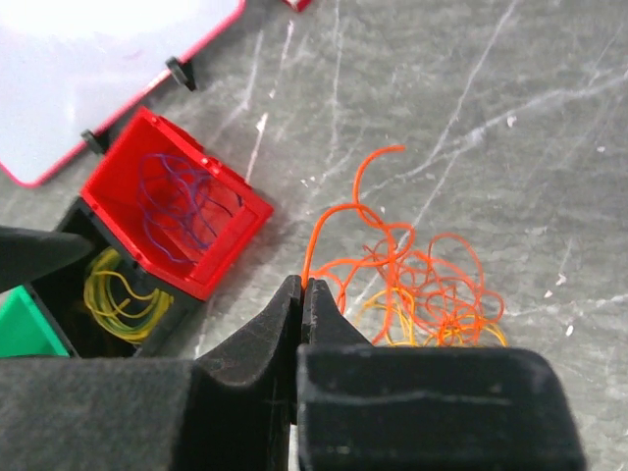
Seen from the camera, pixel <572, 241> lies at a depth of 34.5 cm.
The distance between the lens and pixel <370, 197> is 42.2 cm.
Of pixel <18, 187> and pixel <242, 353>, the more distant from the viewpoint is pixel <18, 187>.
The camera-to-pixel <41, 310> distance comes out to 45.8 cm.
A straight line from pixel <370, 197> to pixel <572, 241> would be 18.1 cm long.
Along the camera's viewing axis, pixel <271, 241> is 45.5 cm out.
